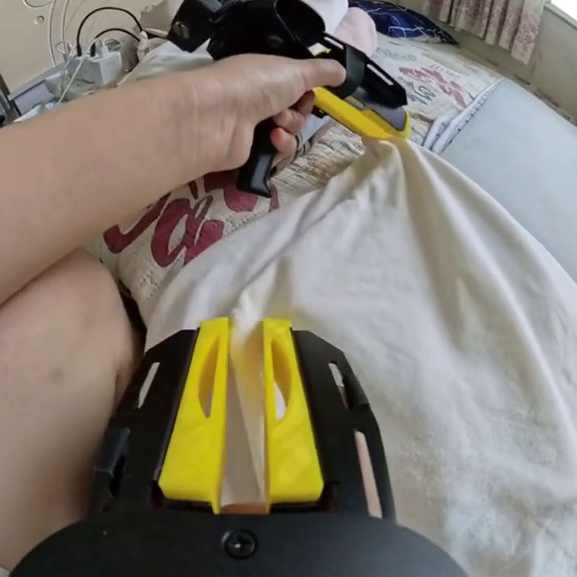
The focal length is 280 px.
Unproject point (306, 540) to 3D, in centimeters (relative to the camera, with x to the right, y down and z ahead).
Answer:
(0.6, 4.6, 3.9)

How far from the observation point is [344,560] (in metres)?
0.04

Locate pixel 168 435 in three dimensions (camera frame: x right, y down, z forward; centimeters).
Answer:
(-3.1, 3.9, 6.3)

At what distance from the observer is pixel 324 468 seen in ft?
0.20

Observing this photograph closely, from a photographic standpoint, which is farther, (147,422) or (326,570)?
(147,422)

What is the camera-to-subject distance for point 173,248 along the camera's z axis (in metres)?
0.22

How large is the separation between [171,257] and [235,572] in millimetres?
218

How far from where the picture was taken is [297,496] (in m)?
0.05

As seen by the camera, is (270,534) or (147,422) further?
(147,422)

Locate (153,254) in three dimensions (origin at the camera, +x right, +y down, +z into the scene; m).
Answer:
(-0.116, -0.033, 0.226)

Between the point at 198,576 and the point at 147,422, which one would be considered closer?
the point at 198,576

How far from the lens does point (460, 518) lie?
0.10 meters

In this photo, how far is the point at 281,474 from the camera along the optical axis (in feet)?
0.19

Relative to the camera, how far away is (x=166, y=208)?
0.824 feet

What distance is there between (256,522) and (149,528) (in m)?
0.02

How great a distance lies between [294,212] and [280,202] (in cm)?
2.4

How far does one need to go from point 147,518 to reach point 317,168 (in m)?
0.29

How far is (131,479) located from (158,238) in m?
0.22

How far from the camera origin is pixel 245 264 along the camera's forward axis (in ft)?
0.64

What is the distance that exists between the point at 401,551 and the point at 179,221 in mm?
258

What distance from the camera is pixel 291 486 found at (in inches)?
2.18
